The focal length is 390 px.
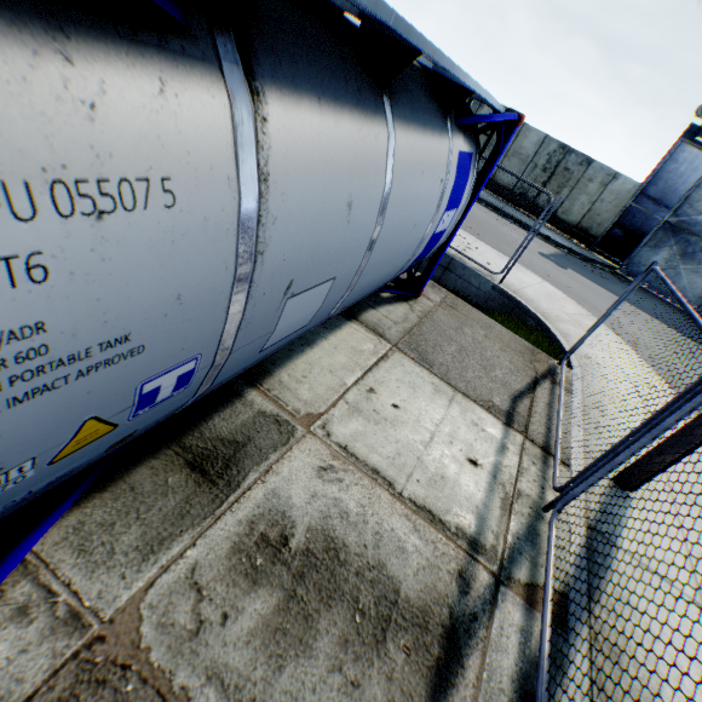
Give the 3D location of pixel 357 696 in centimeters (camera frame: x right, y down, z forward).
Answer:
(4, 203, 229)

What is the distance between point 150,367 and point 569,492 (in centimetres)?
389

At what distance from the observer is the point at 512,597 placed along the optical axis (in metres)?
3.14

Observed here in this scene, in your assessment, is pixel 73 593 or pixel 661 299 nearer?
pixel 73 593

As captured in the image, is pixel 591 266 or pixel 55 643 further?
pixel 591 266

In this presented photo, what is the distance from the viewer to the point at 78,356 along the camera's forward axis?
133 cm

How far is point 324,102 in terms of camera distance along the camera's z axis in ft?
6.65

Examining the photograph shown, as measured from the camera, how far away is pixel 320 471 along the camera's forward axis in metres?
3.35

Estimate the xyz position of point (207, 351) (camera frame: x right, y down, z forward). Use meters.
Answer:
(-0.73, 0.00, 2.01)

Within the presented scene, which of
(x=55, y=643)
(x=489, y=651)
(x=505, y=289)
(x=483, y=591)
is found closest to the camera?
(x=55, y=643)

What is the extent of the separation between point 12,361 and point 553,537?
13.4 feet

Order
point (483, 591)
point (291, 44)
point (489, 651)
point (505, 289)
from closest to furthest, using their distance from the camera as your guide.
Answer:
point (291, 44)
point (489, 651)
point (483, 591)
point (505, 289)

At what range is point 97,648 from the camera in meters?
2.05

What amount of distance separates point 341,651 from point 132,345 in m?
2.24

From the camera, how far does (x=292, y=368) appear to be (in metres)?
4.19

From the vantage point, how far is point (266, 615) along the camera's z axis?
2.43 metres

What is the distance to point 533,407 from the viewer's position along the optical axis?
552 cm

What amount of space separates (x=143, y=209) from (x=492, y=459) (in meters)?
4.15

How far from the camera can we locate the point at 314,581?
8.77 ft

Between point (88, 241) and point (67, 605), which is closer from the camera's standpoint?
point (88, 241)

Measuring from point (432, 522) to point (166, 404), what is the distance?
246 centimetres

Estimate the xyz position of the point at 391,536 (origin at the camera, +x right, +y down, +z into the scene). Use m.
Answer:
(0.33, 1.50, 3.14)

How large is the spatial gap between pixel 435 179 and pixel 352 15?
65.0 inches
